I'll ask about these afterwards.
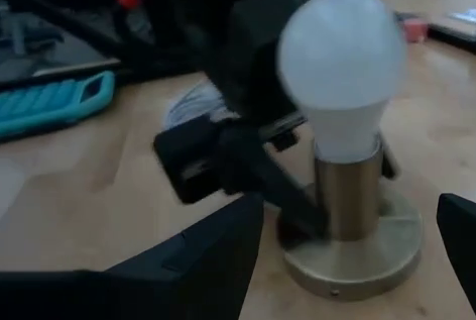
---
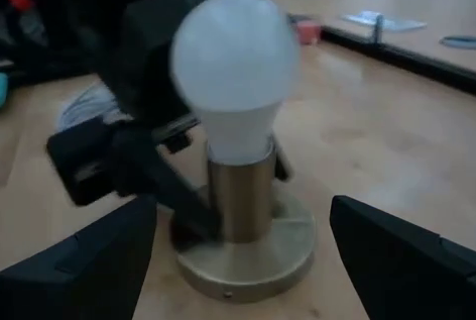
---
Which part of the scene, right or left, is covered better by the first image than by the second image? Left
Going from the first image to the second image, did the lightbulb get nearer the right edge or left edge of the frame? Left edge
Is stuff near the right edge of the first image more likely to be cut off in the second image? No
